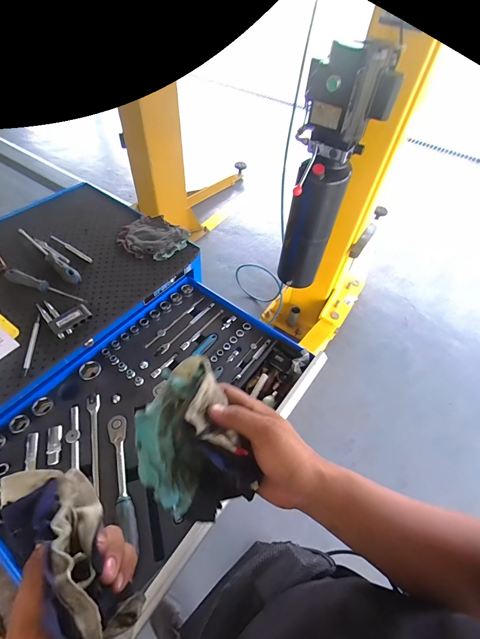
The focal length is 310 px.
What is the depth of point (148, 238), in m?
0.773
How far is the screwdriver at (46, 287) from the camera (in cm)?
65.4
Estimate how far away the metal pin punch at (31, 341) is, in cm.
57.9
